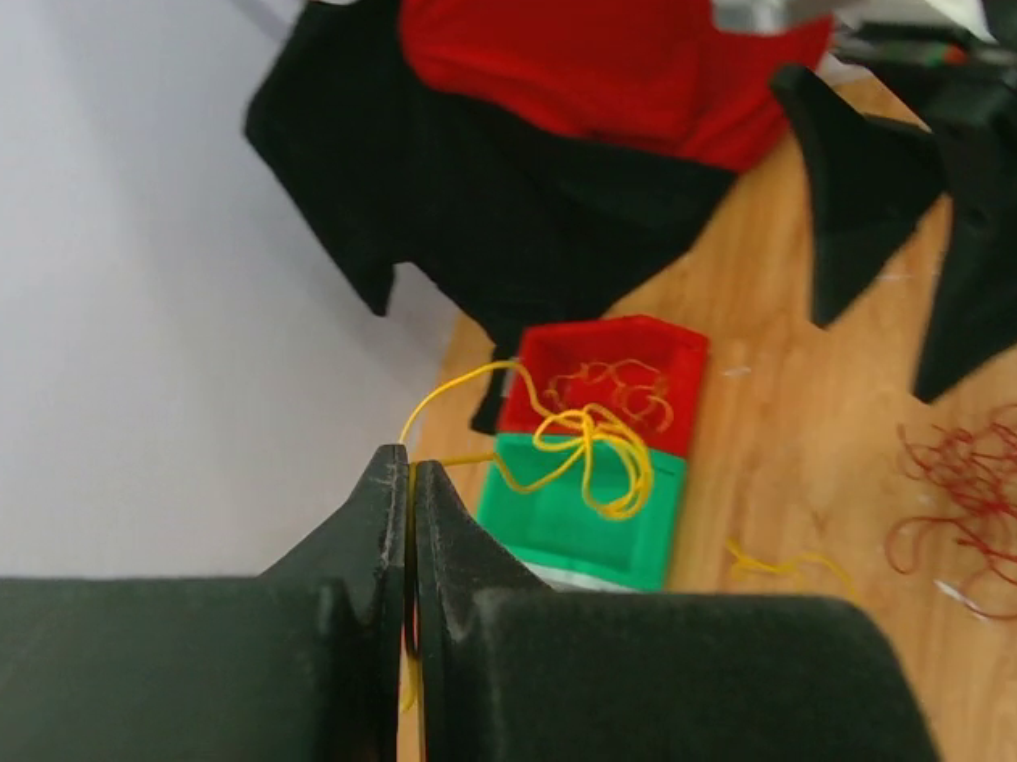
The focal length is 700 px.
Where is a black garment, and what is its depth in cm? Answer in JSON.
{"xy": [537, 218], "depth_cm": 76.0}
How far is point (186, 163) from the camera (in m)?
0.73
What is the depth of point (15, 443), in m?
0.63
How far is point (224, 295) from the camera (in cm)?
75.9
